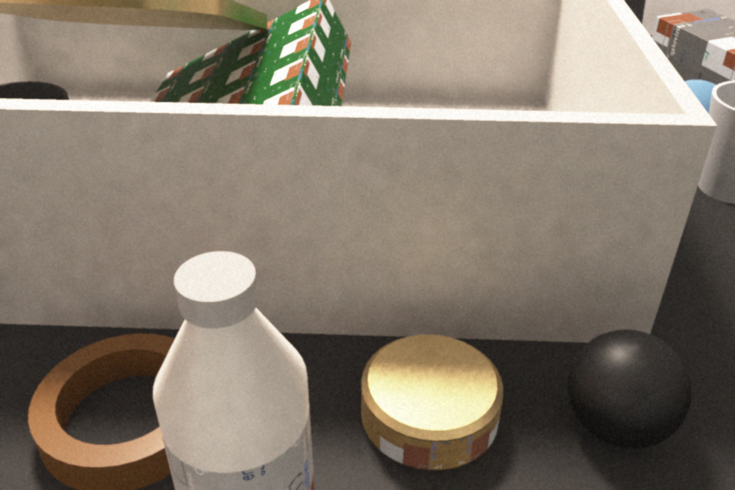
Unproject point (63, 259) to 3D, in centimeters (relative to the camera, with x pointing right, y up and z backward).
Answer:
(-20.3, -1.0, -48.8)

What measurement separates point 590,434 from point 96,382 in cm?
31.4

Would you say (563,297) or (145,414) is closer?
(145,414)

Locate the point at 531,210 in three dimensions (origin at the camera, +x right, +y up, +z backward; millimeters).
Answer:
(101, 21, -450)

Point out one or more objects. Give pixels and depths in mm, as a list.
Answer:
- bottle (231,387): 278 mm
- can (431,402): 423 mm

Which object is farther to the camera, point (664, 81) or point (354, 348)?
point (354, 348)

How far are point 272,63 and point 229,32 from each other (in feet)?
0.70

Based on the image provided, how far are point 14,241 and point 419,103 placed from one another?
18.42 inches

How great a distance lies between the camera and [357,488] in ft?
1.37

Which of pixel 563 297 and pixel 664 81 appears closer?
pixel 664 81

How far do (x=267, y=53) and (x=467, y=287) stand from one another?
0.29m

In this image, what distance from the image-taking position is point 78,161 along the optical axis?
0.44 m

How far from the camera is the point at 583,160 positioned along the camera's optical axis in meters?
0.43

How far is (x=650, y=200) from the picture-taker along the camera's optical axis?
442mm

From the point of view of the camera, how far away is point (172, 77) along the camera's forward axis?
0.73m

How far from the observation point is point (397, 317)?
0.51 m

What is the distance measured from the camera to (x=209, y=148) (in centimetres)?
43.3

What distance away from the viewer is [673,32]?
0.82m
